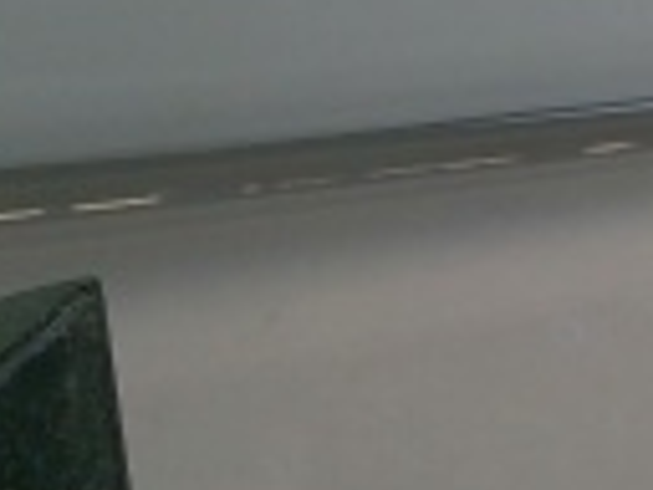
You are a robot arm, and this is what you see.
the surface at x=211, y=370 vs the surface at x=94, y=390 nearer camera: surface at x=94, y=390
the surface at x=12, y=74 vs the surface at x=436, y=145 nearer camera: surface at x=12, y=74
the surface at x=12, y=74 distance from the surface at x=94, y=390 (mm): 87
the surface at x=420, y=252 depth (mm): 184
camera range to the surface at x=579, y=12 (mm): 194
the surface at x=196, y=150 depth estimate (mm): 190
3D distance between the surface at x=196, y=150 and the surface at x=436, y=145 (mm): 42
